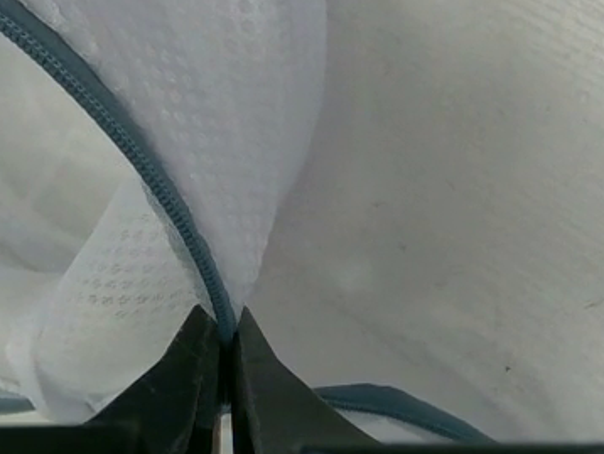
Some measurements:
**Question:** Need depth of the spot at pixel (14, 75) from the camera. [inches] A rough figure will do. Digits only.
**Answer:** 8

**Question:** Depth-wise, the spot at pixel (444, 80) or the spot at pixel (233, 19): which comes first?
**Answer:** spot at pixel (233, 19)

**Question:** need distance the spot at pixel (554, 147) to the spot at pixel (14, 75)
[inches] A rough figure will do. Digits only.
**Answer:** 7

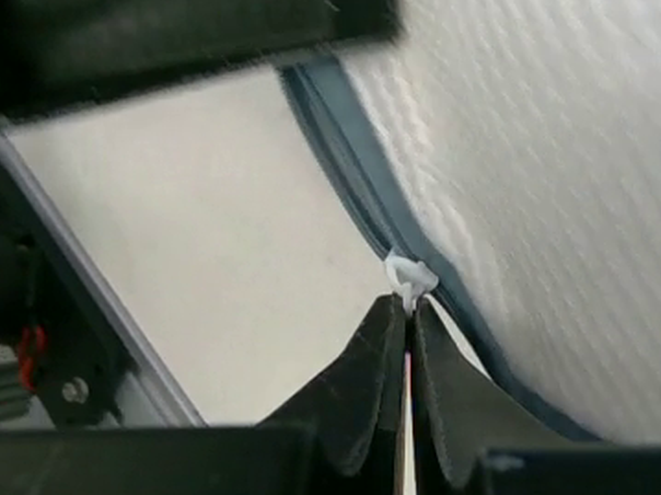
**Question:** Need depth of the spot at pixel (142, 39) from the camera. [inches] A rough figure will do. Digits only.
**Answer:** 5

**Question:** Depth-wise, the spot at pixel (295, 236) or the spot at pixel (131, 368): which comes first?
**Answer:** spot at pixel (295, 236)

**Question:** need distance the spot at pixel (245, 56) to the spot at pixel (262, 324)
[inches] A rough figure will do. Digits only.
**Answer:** 8

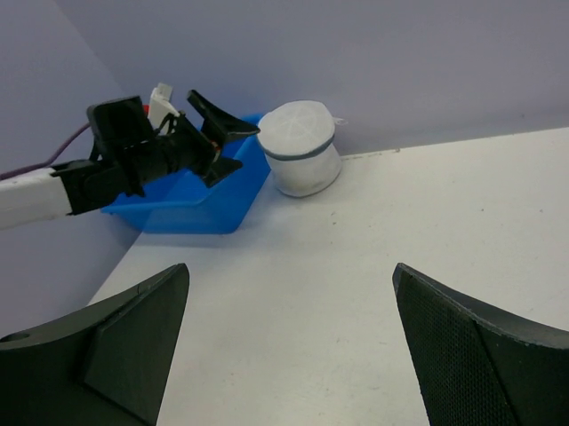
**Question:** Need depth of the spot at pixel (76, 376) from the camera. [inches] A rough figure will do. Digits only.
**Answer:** 3

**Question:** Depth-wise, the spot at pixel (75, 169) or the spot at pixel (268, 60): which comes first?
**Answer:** spot at pixel (75, 169)

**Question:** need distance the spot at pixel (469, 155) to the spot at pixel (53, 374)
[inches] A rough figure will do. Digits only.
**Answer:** 27

